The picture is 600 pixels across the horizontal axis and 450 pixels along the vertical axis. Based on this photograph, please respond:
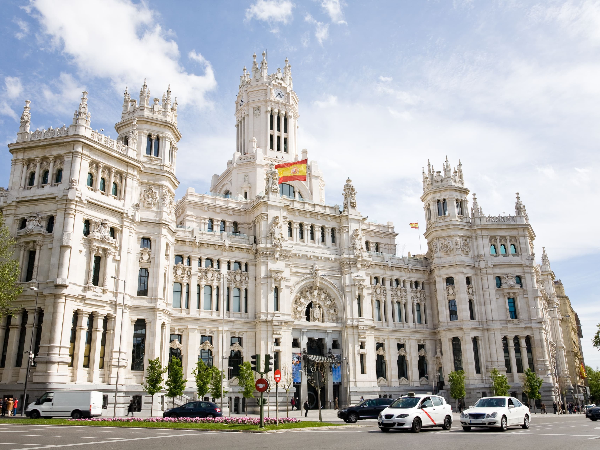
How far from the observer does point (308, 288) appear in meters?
65.4

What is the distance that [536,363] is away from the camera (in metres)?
68.0

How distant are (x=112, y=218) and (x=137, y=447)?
3359 cm

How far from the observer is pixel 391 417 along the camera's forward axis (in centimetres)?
2703

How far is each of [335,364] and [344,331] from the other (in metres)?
4.20

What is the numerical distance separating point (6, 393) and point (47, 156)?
21142 mm

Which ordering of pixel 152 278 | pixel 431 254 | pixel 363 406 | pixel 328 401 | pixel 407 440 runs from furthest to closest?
pixel 431 254, pixel 328 401, pixel 152 278, pixel 363 406, pixel 407 440

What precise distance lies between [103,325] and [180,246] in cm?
1390

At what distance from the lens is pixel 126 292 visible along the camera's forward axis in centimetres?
4920

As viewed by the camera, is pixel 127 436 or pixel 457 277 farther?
pixel 457 277

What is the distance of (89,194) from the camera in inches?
1871

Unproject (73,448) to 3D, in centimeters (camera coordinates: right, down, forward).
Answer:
(-824, 812, 1874)

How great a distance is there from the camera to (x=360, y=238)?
69.6 meters

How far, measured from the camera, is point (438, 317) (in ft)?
235

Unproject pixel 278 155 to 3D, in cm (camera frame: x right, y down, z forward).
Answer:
(-328, -1065, 7977)

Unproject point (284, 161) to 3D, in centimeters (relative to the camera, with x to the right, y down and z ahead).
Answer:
(-231, -967, 7910)

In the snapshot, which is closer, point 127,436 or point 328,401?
point 127,436

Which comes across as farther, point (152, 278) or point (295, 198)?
point (295, 198)

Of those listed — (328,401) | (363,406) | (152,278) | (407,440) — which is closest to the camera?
(407,440)

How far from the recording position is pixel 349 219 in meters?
69.8

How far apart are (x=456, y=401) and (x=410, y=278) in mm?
17062

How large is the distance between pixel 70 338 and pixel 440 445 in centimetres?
3439

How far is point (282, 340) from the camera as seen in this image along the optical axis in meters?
60.2
